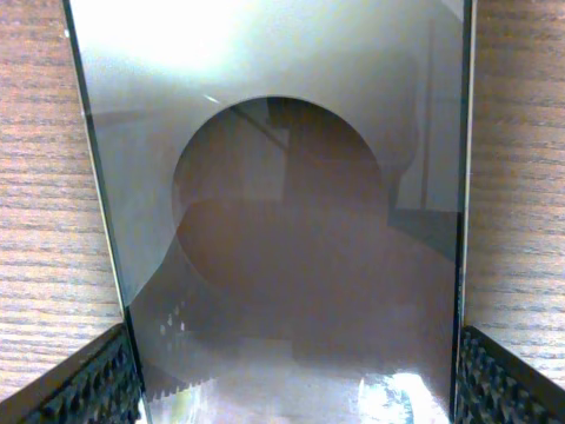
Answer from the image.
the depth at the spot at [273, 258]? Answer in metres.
0.087 metres
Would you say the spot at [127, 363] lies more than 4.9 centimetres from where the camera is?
yes
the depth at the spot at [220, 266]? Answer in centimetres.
8.8 centimetres
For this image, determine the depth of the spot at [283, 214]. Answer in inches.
3.3 inches
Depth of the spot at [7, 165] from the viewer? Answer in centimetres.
9.4 centimetres
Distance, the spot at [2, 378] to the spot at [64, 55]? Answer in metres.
0.088 metres
